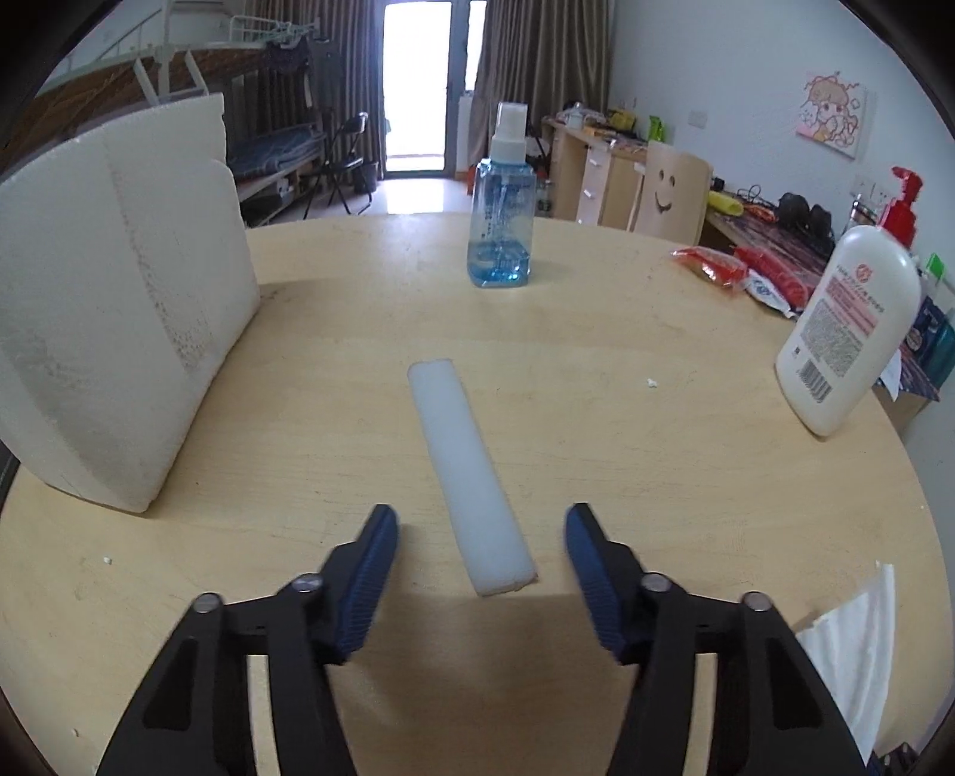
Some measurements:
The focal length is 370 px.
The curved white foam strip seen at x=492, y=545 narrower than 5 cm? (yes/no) yes
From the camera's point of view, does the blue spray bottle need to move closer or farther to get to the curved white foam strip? closer
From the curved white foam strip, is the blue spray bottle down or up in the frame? up
